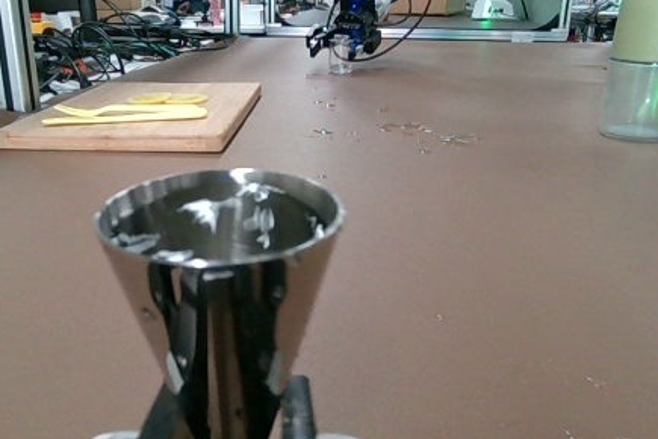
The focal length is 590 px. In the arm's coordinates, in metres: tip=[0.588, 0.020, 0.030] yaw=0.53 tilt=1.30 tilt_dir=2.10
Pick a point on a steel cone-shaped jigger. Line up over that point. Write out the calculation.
Steel cone-shaped jigger: pixel (242, 267)
Where the gripper would land: (236, 408)
Offset right in the image ~ 0.007 m
Offset up in the image ~ -0.046 m (measured in the arm's xy plane; from this camera angle, the point appears above the landing spot)
Image right, in the arm's axes = (cos(yaw), sin(yaw)) = (cos(0.53), sin(0.53)) = (0.863, 0.506)
Image up, in the arm's axes = (-sin(yaw), cos(yaw)) = (-0.506, 0.863)
Move = offset right * image right + offset up * image up = 0.007 * (0.863, 0.506) + (-0.046) * (-0.506, 0.863) = (0.029, -0.036) m
New position = tip + move = (0.588, 0.020) + (0.029, -0.036) = (0.617, -0.016) m
Length of the move = sqrt(0.029**2 + (-0.036)**2) = 0.046 m
Lined up to begin with (within 0.02 m)? 0.046 >= 0.02, so no
